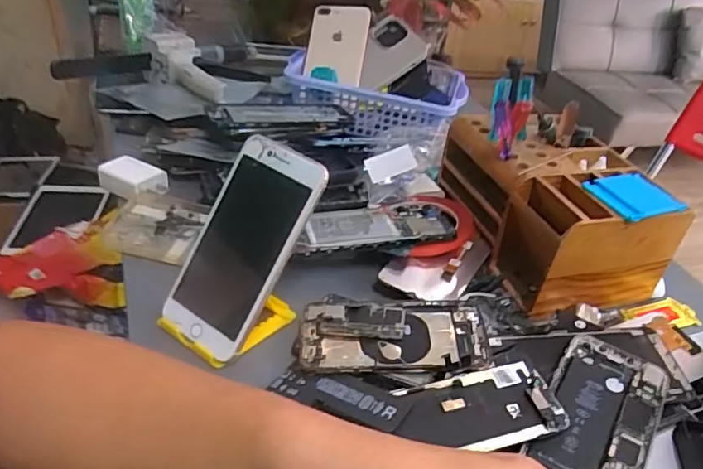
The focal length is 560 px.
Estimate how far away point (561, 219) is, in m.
0.504
